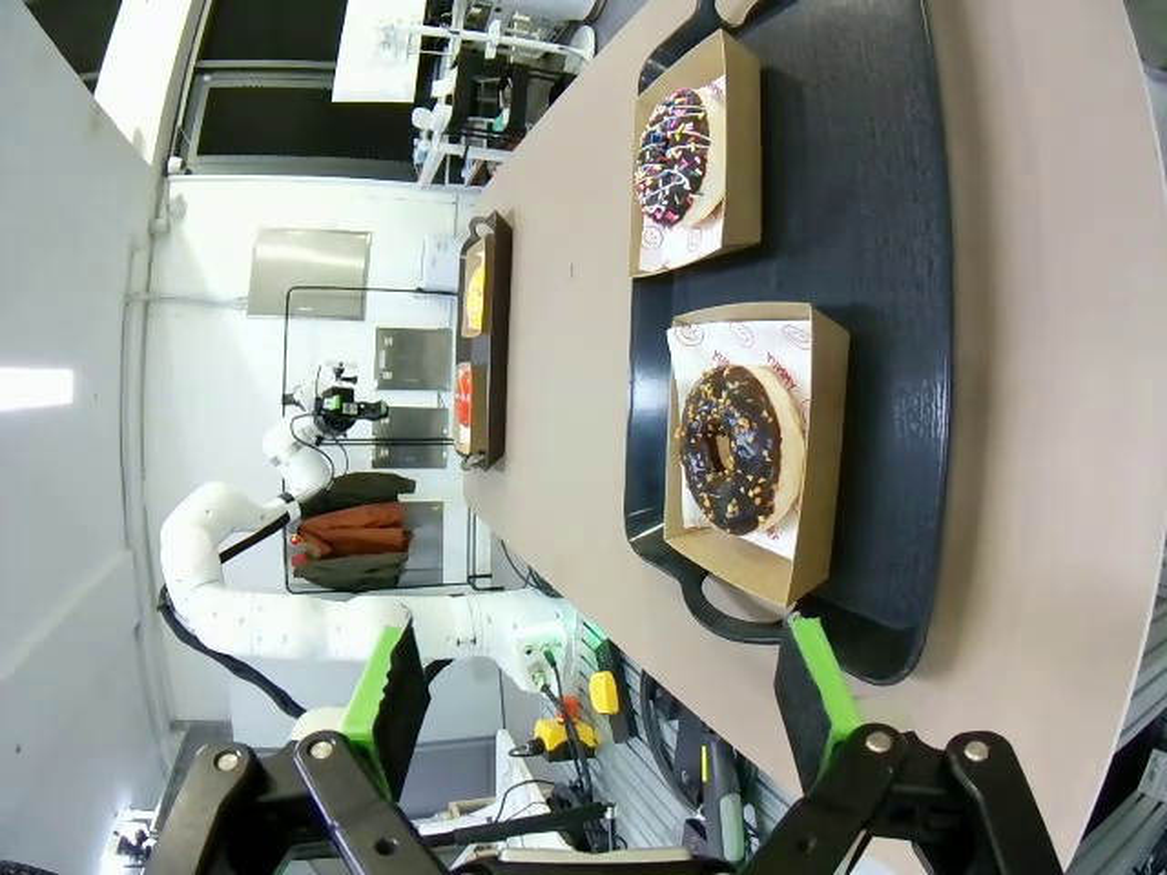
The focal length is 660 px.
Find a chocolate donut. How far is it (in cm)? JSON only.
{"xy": [739, 432], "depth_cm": 33.8}
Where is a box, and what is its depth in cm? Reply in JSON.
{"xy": [719, 55], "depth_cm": 34.3}
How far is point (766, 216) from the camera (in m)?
0.365
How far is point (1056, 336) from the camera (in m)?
0.201
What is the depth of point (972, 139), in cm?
22.5
